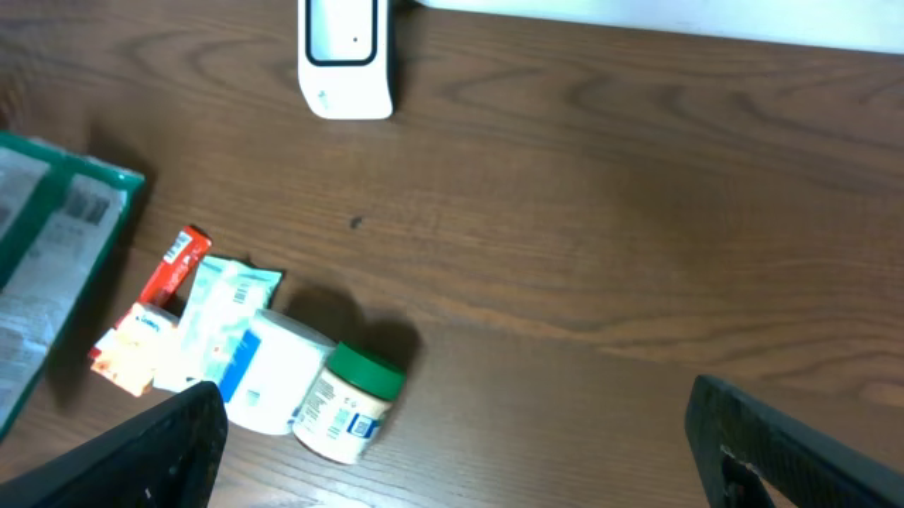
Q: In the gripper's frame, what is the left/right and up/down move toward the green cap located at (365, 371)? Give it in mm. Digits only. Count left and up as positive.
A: (68, -171)
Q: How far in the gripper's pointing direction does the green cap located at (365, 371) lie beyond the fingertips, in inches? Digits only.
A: 8.8
